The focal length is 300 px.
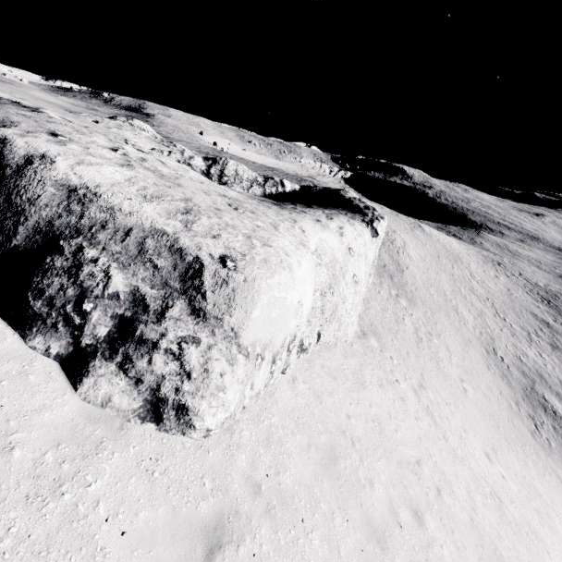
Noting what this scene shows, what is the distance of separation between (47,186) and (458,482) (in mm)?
16912

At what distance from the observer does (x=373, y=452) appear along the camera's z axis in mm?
9578

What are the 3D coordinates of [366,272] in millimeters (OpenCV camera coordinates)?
(5445, -552, 18762)

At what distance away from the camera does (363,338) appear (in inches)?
764

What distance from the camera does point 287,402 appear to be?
28.9 feet

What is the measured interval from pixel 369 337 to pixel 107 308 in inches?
688

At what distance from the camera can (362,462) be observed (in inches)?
343

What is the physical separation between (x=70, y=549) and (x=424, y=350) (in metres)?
26.6

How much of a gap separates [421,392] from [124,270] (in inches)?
727

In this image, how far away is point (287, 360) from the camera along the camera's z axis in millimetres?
9655

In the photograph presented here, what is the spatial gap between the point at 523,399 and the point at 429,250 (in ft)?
81.5

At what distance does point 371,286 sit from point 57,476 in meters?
28.1

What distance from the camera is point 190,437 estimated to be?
585cm

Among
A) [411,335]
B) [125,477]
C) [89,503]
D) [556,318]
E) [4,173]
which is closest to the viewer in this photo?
[89,503]

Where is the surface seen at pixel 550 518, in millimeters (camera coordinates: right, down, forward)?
(14831, 13043, 16162)

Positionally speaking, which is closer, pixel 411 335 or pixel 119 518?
pixel 119 518

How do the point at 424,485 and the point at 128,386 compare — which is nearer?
the point at 128,386

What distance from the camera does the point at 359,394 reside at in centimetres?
1256

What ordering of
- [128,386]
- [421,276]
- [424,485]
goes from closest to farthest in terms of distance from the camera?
[128,386], [424,485], [421,276]

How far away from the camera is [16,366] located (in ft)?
16.5

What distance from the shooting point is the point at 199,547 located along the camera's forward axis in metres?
4.44

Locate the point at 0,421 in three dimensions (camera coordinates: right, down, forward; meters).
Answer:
(-4.05, 2.02, 4.28)

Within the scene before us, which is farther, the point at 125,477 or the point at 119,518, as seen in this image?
the point at 125,477
